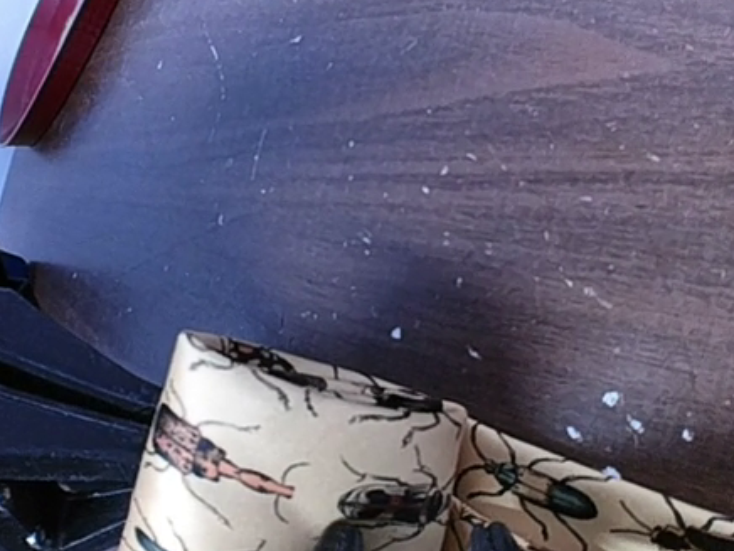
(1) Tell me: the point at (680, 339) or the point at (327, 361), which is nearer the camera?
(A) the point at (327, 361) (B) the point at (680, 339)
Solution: (B)
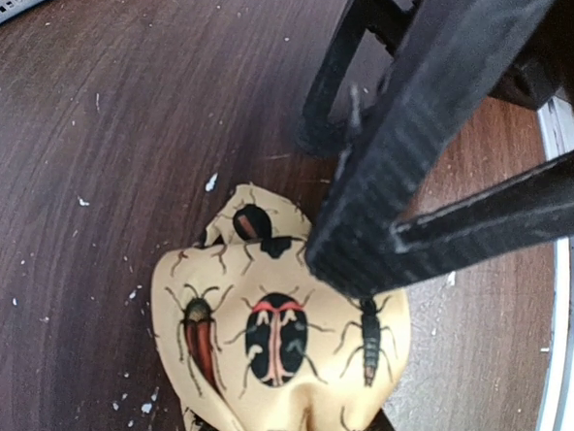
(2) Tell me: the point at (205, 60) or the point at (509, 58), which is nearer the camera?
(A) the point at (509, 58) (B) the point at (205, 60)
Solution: (A)
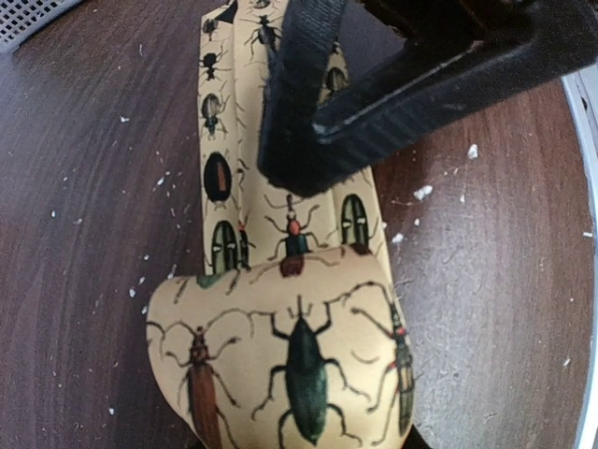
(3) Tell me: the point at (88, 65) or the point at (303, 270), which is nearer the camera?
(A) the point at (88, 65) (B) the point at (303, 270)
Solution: (B)
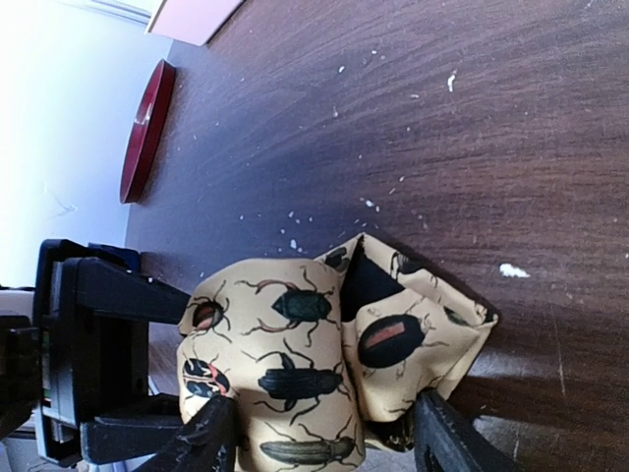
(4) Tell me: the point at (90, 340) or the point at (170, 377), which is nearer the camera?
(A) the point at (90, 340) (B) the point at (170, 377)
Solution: (A)
